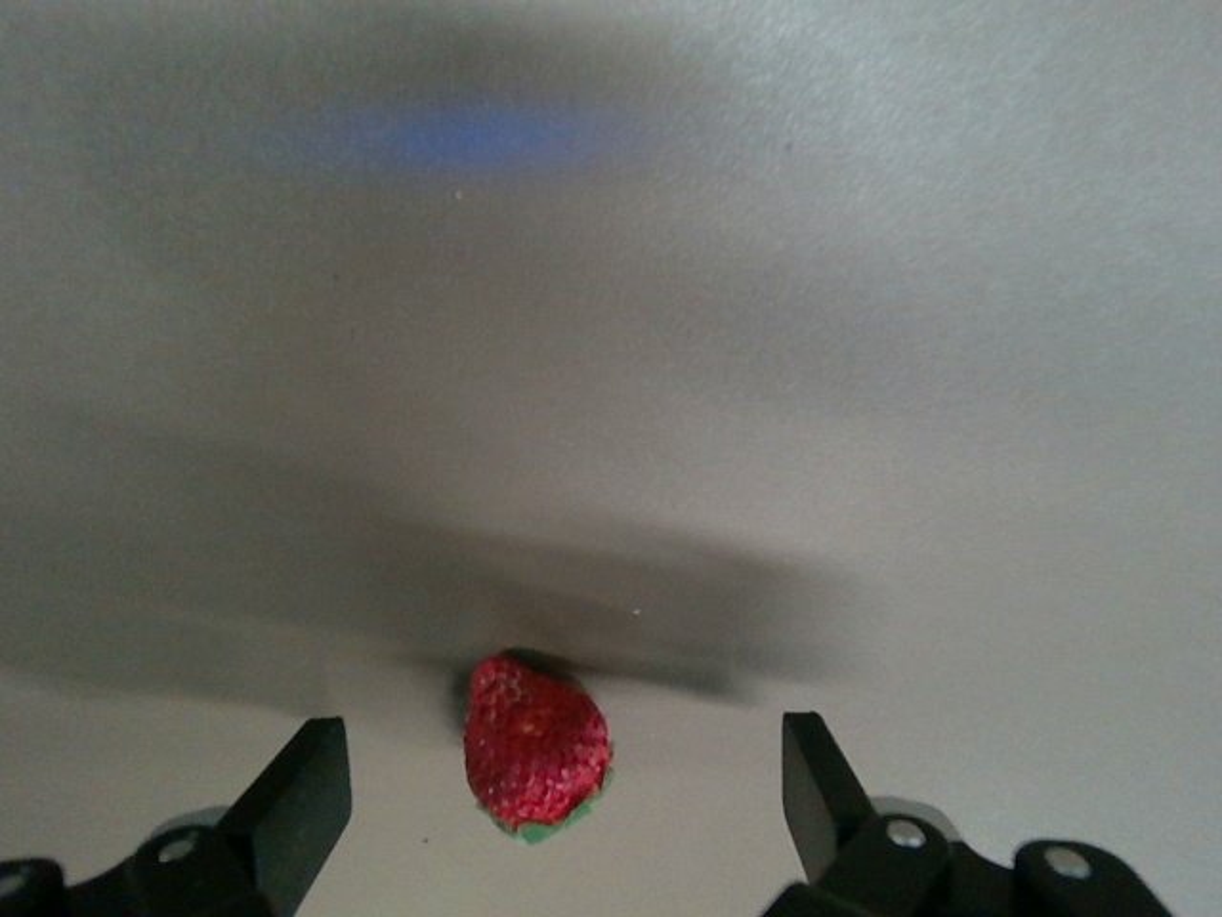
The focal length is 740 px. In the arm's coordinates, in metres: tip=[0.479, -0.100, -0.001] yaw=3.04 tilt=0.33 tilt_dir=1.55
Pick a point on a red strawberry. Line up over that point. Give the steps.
Red strawberry: at (537, 744)
Where the gripper would land: (567, 730)
Gap right in the picture ≈ -0.006 m
Gap up in the picture ≈ 0.007 m
Picture right, in the arm's axes = (cos(yaw), sin(yaw)) = (cos(3.04), sin(3.04)) = (-0.995, 0.101)
Picture up, in the arm's axes = (-sin(yaw), cos(yaw)) = (-0.101, -0.995)
Move = gap right × picture right + gap up × picture up = -0.006 × (-0.995, 0.101) + 0.007 × (-0.101, -0.995) = (0.005, -0.008) m
Target = tip + move = (0.479, -0.100) + (0.005, -0.008) = (0.484, -0.108) m
Distance to move = √(0.005² + (-0.008)²) = 0.009 m
Lined up already (within 0.02 m)? 0.009 < 0.02, so yes
